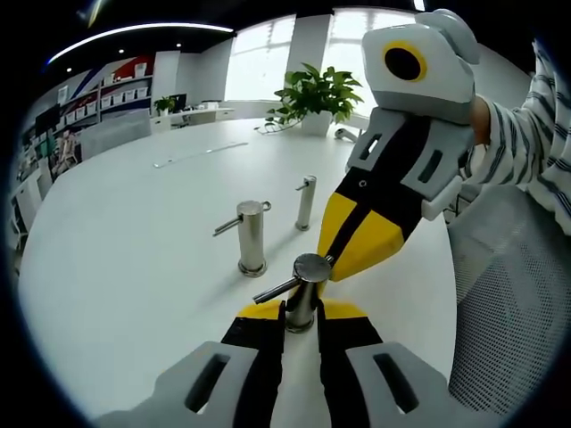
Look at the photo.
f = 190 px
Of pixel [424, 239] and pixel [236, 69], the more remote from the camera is pixel [236, 69].
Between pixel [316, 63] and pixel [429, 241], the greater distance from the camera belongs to pixel [316, 63].
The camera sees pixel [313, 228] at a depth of 230 millimetres.
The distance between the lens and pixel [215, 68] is 3049 millimetres.
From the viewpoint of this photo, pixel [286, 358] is 102 millimetres away.
